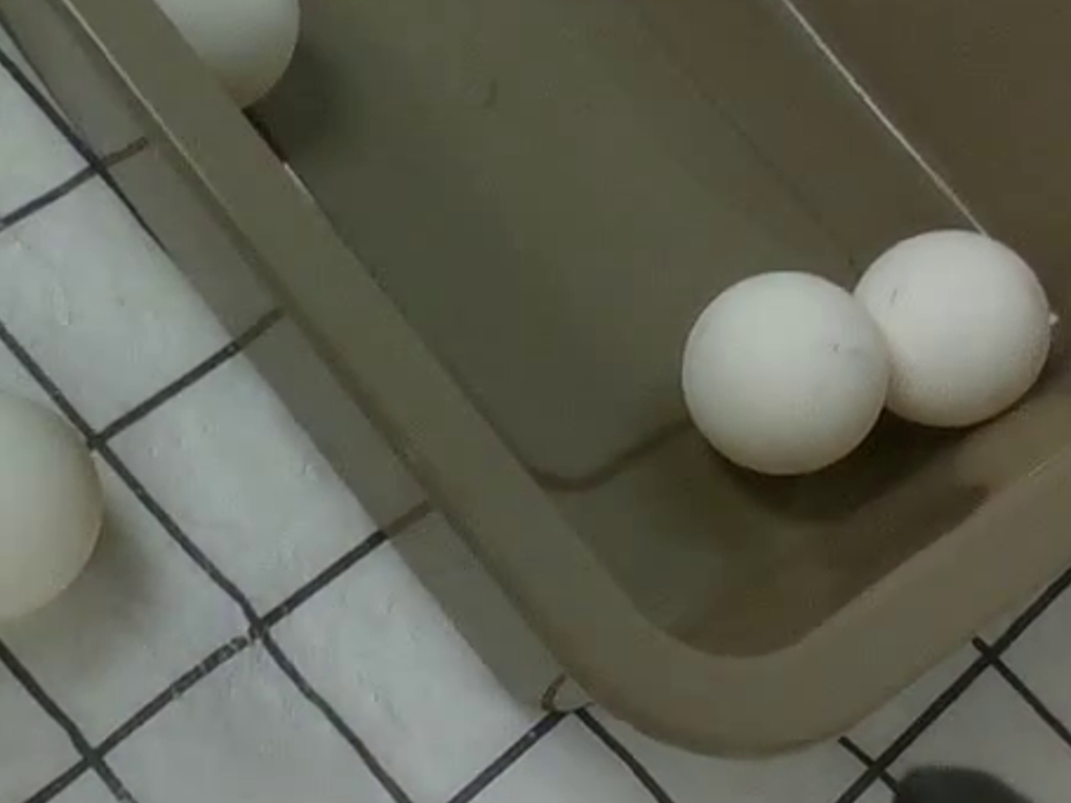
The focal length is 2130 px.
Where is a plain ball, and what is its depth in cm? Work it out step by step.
Location: (780, 359)
Opposite edges: (683, 373), (888, 373)
Apparent size = 888 - 683 = 205 px
Actual size ≈ 3.9 cm
Depth = focal length · actual size / apparent size = 2130 · 3.9 / 205 = 40.5 cm
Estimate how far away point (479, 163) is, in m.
0.455
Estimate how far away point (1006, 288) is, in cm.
42.6
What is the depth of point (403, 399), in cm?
32.3
